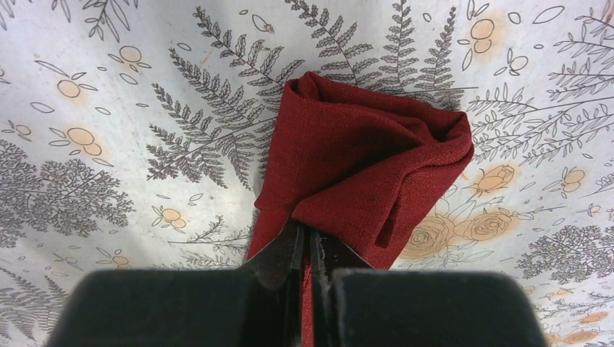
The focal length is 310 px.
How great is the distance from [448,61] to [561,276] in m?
0.208

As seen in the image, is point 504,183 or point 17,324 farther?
point 17,324

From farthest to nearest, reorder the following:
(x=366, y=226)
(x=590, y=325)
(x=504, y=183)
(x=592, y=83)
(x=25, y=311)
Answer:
(x=590, y=325), (x=25, y=311), (x=504, y=183), (x=592, y=83), (x=366, y=226)

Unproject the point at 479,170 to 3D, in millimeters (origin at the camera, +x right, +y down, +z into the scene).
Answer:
(91, -3, 167)

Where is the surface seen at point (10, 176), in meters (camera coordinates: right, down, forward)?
(-0.154, 0.000, 0.159)

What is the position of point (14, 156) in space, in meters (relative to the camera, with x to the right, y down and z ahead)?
(-0.145, -0.010, 0.152)

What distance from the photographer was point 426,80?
0.442ft

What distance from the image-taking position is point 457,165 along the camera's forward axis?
135 mm

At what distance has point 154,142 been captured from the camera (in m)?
0.150

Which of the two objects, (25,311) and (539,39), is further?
(25,311)

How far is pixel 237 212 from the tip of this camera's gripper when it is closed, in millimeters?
52

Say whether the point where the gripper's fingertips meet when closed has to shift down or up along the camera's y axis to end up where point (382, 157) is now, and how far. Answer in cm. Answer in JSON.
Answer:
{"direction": "up", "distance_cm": 2.7}

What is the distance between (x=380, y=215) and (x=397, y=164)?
21 mm

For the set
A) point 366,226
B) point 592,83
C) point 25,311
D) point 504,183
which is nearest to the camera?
point 366,226

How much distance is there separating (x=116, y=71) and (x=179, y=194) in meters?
0.069

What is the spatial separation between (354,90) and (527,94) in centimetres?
8.0

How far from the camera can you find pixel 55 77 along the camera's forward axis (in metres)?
0.128

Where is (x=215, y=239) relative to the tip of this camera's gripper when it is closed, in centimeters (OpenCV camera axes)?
(-5.8, 2.1, 4.5)

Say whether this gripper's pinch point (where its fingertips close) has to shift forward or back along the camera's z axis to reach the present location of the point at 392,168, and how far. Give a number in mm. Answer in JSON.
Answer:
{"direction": "back", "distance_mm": 26}

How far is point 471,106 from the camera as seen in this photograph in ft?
0.468

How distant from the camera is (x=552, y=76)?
0.443ft

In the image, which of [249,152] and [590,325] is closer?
[249,152]

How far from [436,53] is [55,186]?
0.652 ft

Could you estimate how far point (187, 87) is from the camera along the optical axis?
13.3 centimetres

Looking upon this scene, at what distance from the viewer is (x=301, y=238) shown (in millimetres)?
104

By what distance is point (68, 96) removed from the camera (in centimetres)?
13.3
